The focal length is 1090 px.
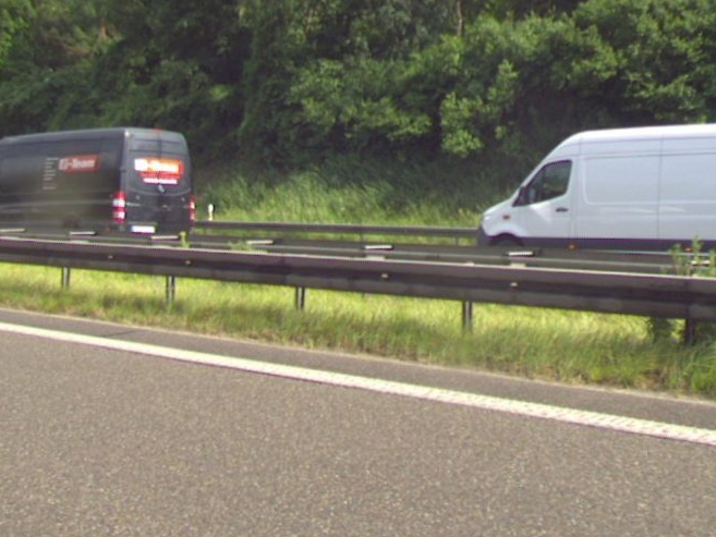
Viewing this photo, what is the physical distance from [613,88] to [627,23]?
2.32 metres

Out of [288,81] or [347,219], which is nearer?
[347,219]

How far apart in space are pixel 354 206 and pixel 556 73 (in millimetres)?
9521

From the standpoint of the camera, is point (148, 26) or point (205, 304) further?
point (148, 26)

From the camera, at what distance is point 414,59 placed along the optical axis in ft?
143

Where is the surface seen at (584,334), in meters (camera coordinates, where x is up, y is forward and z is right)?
(-0.51, 8.94, 1.84)

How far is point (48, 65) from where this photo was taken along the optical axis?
6912 cm

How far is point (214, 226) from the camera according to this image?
18.7 m

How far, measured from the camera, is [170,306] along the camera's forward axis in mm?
11469

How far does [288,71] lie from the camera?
48133mm

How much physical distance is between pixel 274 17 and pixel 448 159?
394 inches

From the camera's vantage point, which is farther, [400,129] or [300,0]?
[300,0]

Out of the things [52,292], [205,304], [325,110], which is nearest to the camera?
[205,304]

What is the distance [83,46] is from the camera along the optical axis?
73010mm

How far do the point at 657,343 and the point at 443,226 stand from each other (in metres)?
30.4

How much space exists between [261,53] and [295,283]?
39.2 metres

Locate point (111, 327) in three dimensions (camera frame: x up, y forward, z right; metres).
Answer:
(-0.58, 11.18, -2.52)

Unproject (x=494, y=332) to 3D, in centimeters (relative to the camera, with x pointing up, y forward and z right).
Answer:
(-54, 980, 121)

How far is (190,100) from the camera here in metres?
51.3

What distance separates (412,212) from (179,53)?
19346mm

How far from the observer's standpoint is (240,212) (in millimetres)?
18809

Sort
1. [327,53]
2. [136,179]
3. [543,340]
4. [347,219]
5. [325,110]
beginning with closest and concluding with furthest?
[543,340] < [136,179] < [347,219] < [325,110] < [327,53]

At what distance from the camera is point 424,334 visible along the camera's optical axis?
907 centimetres
